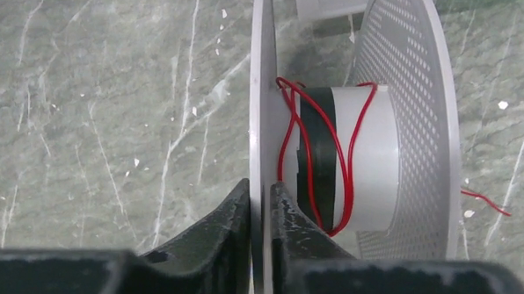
If a vertical line through the gripper splits the frame and I delete the piece lacking the white round perforated spool at x=402, y=60, is it the left or right piece that gets deleted?
[a] right [b] left
Answer: b
Were the white round perforated spool at x=402, y=60 moved across to the gripper's other side, would it appear left of the gripper in the image?
[a] yes [b] no
Answer: a
